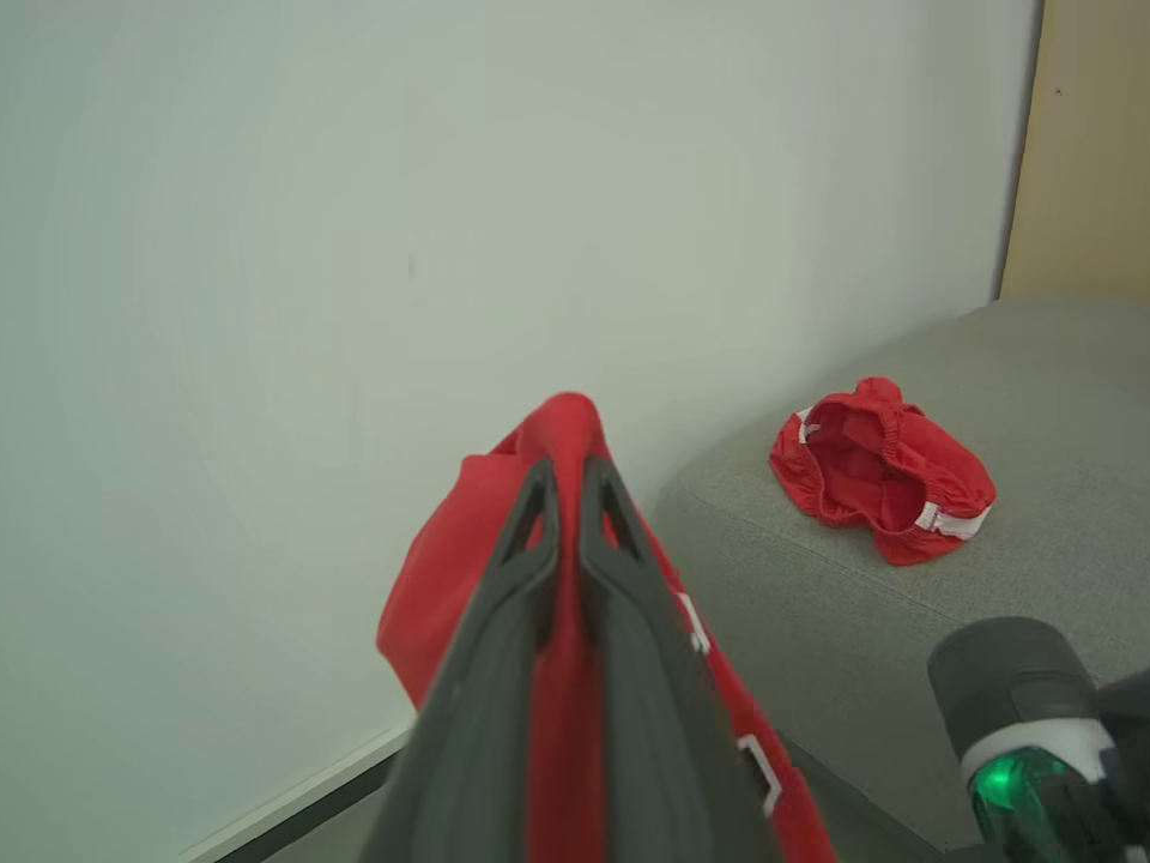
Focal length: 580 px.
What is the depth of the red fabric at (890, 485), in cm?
49.6
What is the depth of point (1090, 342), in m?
0.794
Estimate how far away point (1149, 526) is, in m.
0.462
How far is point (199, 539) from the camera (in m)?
0.510
